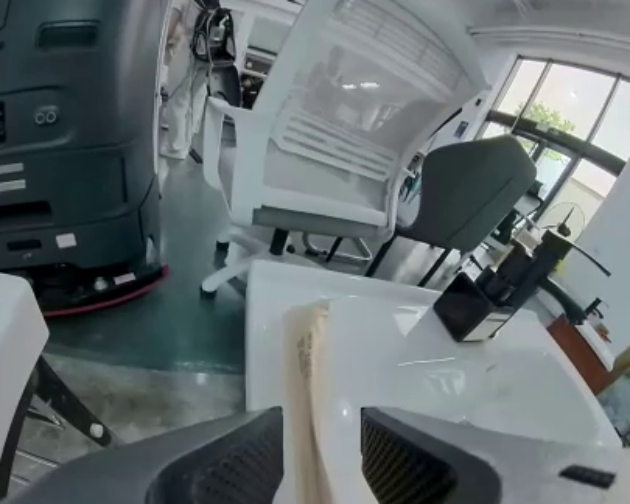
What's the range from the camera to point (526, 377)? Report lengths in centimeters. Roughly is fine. 25
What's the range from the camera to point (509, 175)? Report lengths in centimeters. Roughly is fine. 58
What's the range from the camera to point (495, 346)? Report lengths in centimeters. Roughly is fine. 28
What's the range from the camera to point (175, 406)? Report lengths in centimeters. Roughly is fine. 44
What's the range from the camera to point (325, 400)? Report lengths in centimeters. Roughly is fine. 14
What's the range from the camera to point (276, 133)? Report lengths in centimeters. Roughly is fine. 46
